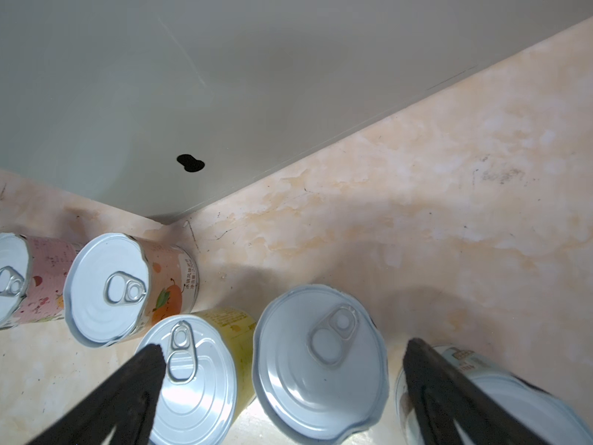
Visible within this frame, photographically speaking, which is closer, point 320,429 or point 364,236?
point 320,429

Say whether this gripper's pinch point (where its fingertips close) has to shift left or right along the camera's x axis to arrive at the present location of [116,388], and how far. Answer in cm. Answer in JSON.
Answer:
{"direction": "left", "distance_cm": 4.4}

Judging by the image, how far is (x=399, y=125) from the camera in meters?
0.220

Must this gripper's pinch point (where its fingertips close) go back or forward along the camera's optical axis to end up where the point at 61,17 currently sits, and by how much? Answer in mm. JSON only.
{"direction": "back", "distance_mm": 17}

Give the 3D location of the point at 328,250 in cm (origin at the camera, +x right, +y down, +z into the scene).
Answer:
(2.6, 2.1, 21.0)

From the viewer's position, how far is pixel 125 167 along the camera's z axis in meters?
0.152

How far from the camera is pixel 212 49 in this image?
10.9 centimetres

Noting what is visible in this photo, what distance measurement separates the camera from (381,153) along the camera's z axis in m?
0.218

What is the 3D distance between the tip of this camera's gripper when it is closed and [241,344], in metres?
0.081

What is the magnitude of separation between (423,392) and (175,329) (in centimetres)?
14.1

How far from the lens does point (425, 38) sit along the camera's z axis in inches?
6.10

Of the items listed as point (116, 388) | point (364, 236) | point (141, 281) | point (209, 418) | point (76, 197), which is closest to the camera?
point (116, 388)

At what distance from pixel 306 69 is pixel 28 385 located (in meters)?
0.373

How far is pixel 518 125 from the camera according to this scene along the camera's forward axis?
20.1 cm

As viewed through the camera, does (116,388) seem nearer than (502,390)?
Yes

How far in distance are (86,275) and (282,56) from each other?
0.655 feet

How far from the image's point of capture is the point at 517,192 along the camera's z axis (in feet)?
0.630

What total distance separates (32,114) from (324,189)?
186mm

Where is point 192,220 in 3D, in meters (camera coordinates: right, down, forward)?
(-0.104, -0.003, 0.241)

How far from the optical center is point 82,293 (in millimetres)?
179

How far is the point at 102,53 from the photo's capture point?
0.093m

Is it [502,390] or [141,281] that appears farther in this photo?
[141,281]

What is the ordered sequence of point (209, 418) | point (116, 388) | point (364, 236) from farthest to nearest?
point (364, 236) > point (209, 418) > point (116, 388)

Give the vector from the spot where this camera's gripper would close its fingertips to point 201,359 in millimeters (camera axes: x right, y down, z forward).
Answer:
(-52, 32, 57)

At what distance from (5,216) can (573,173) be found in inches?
22.75

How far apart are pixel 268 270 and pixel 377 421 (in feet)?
0.397

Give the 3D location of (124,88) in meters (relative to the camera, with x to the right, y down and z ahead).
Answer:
(-0.080, -0.058, 0.109)
